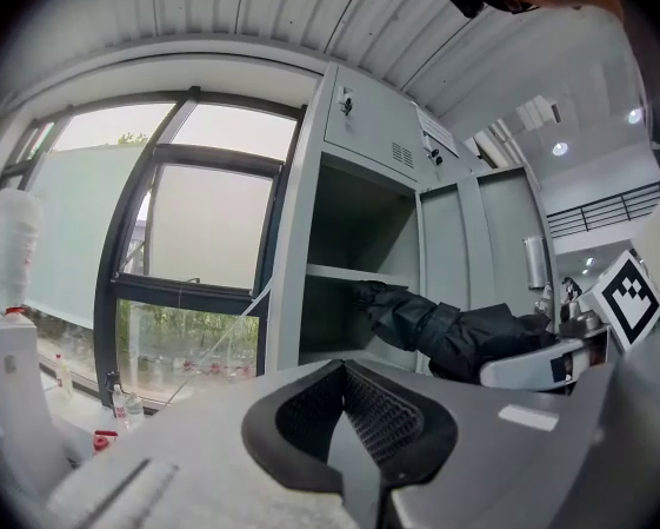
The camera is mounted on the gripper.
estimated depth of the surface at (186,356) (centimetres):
86
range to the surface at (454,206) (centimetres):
32
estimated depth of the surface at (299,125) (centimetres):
114
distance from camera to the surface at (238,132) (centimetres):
107
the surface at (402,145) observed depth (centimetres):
41
